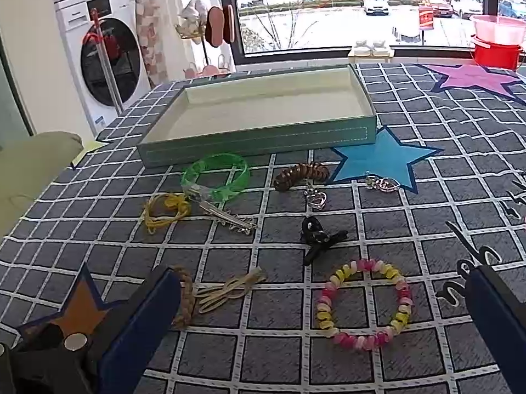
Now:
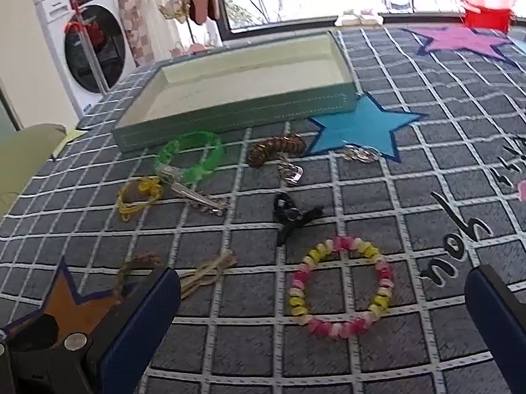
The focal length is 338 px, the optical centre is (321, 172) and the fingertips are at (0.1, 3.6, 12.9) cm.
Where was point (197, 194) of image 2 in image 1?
[225, 213]
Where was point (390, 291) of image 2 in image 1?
[410, 309]
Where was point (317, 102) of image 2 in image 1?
[340, 133]
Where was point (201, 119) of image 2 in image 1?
[226, 142]
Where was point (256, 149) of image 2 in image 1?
[284, 174]
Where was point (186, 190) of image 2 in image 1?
[214, 209]
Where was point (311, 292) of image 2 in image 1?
[336, 308]
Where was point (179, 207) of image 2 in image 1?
[207, 224]
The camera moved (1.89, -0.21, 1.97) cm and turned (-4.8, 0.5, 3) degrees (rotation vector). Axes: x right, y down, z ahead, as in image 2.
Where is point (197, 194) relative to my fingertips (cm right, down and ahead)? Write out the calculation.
Same point in image 1: (225, 213)
Lens distortion: too large to triangulate
Depth by eye ≈ 27.4 cm
Right of the camera ≈ -10.6 cm
Down from the camera ≈ 1.8 cm
From the fingertips = (right, down, depth) - fingertips = (-10.6, 1.8, 27.4) - (0.1, 3.6, 12.9) = (-10.7, -1.8, 14.5) cm
Is that point where the fingertips would close? no
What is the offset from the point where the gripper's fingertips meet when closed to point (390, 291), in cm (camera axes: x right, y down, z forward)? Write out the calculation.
Same point in image 1: (410, 309)
Lens distortion: too large to triangulate
Depth by eye ≈ 18.7 cm
Right of the camera ≈ 4.1 cm
Down from the camera ≈ 7.0 cm
From the fingertips = (right, down, depth) - fingertips = (4.1, 7.0, 18.7) - (0.1, 3.6, 12.9) = (4.0, 3.4, 5.8) cm
Is that point where the fingertips would close? no
